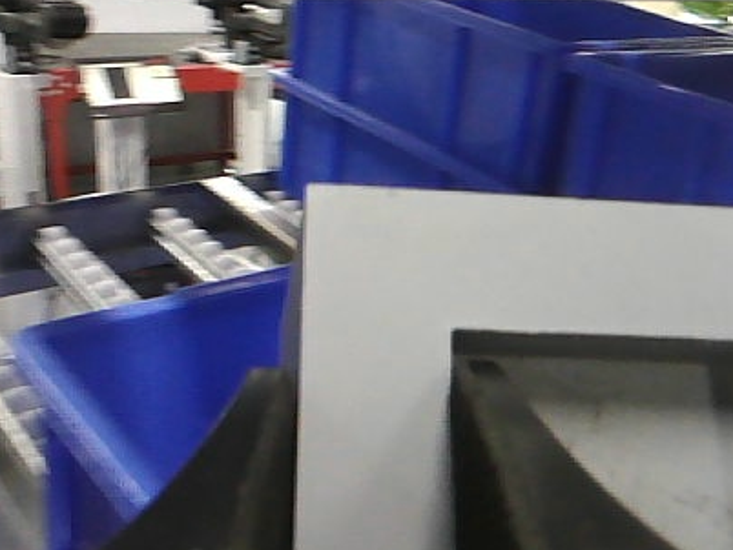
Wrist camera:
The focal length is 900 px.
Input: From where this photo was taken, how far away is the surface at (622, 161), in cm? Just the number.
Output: 79.2
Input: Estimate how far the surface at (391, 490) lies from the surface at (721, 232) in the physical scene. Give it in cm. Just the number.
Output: 6.4
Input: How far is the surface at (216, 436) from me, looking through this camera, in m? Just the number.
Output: 0.097
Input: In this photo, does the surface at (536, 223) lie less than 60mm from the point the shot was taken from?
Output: No
